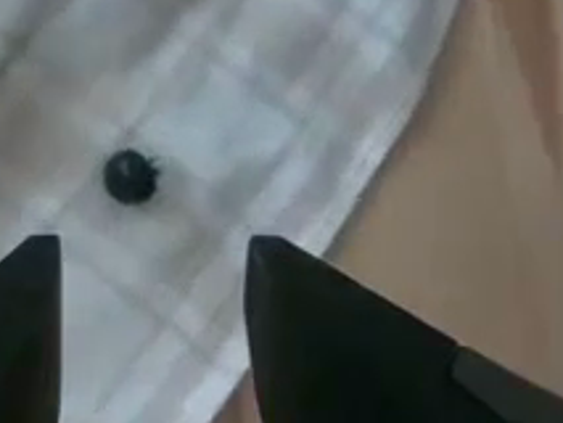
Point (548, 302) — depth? around 27.5 cm
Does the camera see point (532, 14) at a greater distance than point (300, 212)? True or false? true
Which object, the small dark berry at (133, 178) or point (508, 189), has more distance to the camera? point (508, 189)
